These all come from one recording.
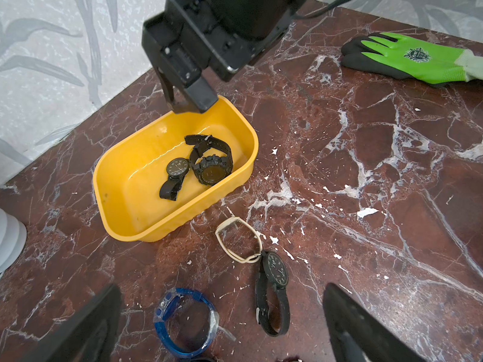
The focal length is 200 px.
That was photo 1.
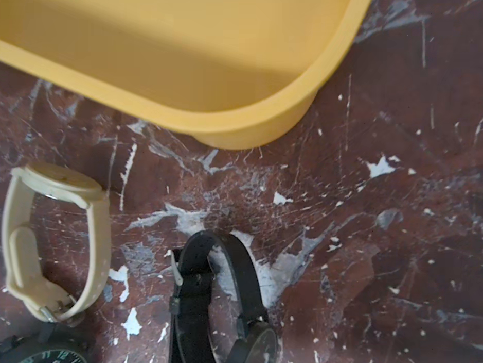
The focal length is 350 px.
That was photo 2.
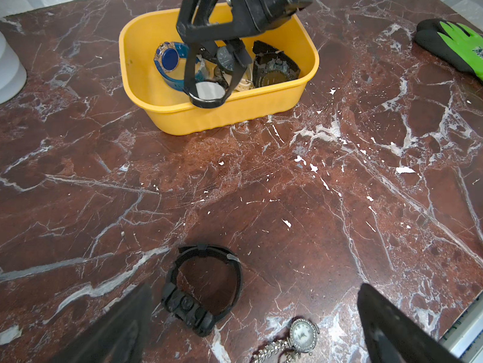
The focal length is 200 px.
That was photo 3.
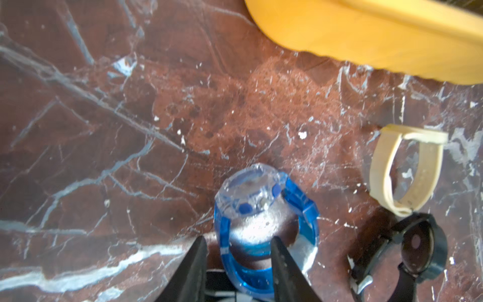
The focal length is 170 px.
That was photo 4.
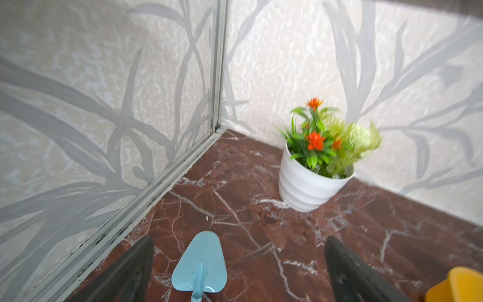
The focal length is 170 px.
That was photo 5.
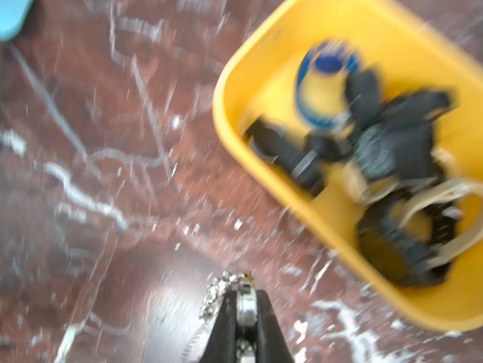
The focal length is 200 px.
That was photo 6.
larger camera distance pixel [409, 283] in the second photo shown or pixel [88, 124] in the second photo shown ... pixel [88, 124] in the second photo shown
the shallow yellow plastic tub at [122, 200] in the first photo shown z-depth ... 0.334 m
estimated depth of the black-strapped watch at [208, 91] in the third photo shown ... 0.223 m
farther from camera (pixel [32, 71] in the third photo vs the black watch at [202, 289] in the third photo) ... pixel [32, 71] in the third photo
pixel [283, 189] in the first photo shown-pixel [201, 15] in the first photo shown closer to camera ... pixel [201, 15] in the first photo shown
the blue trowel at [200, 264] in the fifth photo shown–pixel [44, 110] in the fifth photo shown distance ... 0.261 m
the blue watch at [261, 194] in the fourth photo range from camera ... 0.085 m
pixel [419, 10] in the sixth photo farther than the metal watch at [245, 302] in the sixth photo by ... 0.153 m
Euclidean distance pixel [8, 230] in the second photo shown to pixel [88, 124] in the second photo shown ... 0.062 m
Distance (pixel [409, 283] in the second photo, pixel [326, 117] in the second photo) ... 0.084 m
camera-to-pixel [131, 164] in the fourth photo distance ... 0.106 m
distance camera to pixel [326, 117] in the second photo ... 0.175 m
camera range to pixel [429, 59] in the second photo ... 0.172 m
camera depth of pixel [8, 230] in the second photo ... 0.169 m
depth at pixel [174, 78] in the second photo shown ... 0.185 m
